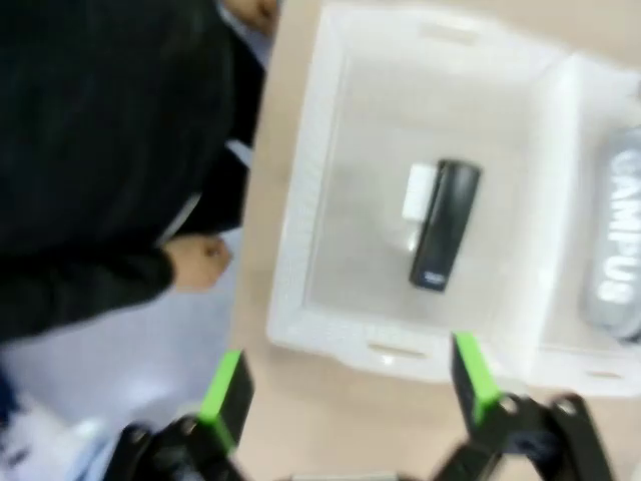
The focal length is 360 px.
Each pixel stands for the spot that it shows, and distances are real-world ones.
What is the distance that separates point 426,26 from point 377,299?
0.251 meters

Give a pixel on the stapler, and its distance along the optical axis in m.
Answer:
(443, 239), 0.283 m

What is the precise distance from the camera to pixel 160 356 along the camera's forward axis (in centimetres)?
140.4

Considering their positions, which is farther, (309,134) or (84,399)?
(84,399)

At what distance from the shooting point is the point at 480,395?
0.333ft

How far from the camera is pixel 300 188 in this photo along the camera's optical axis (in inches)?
11.31

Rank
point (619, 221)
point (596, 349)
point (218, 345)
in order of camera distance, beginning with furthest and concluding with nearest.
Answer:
point (218, 345) → point (596, 349) → point (619, 221)

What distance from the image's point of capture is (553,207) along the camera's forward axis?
244 millimetres

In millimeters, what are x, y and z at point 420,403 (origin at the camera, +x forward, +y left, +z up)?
(345, -102, -163)

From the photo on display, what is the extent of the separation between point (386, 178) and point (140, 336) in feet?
4.756

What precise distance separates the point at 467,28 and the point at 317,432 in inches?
16.47

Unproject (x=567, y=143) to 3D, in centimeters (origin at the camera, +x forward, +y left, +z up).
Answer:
(23.7, -19.6, 8.2)

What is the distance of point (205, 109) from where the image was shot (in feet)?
1.226

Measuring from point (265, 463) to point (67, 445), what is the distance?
6.741ft

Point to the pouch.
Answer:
[613, 242]

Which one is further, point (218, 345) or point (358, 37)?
point (218, 345)

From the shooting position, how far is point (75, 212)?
0.266m

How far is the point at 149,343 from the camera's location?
140.9cm

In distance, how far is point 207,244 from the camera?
47.8cm
